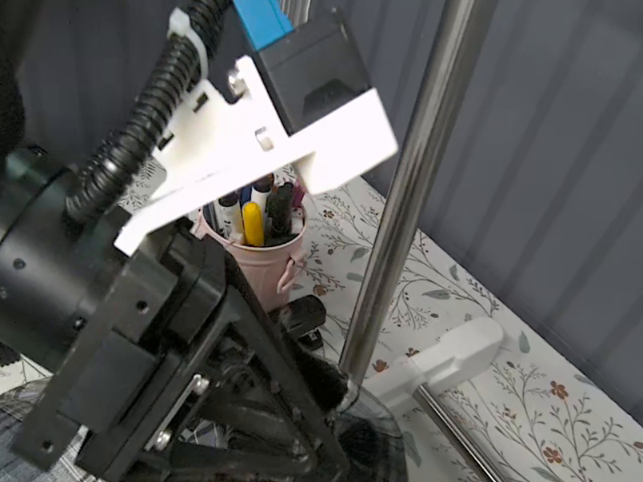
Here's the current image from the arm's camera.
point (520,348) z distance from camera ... 57 centimeters
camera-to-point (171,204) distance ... 15 centimeters
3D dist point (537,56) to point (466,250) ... 21 centimeters
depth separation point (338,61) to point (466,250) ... 50 centimeters
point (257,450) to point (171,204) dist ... 8 centimeters
